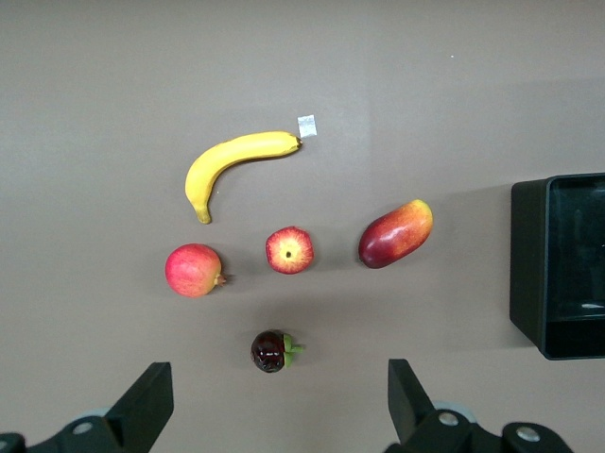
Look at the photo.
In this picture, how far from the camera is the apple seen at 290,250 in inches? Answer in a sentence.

The apple seen at 290,250 sits about 19.6 inches away.

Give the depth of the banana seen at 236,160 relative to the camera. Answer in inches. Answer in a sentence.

The depth is 20.5 inches.

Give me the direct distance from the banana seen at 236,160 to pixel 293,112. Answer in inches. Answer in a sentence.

They're about 4.3 inches apart.

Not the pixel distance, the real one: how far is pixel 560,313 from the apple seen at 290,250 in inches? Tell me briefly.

Close to 17.2 inches.

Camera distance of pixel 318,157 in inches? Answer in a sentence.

That's 21.3 inches.

